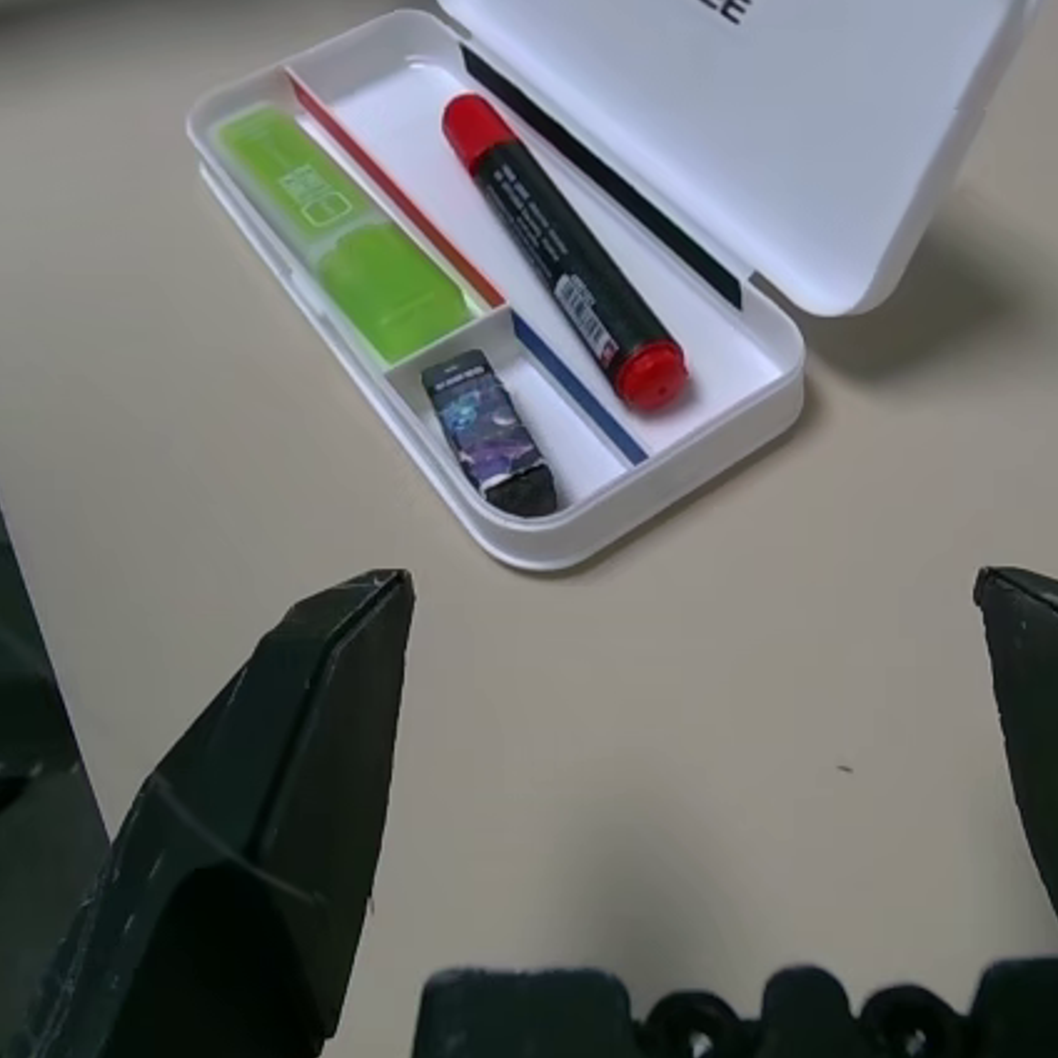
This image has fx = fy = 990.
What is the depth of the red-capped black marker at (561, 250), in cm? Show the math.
True size ≈ 1.6 cm
Endpoints: (536, 268), (590, 231)
Size in the image = √((590 - 536)² + (268 - 231)²) = 65 px
Depth = focal length · true size / size in the image = 990 · 1.6 / 65 = 24.4 cm
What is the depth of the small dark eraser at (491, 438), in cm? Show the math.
True size ≈ 1.6 cm
Endpoints: (458, 457), (522, 422)
Size in the image = √((522 - 458)² + (457 - 422)²) = 73 px
Depth = focal length · true size / size in the image = 990 · 1.6 / 73 = 21.7 cm
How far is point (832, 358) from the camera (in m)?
0.240
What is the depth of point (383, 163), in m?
0.289
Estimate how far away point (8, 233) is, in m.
0.292
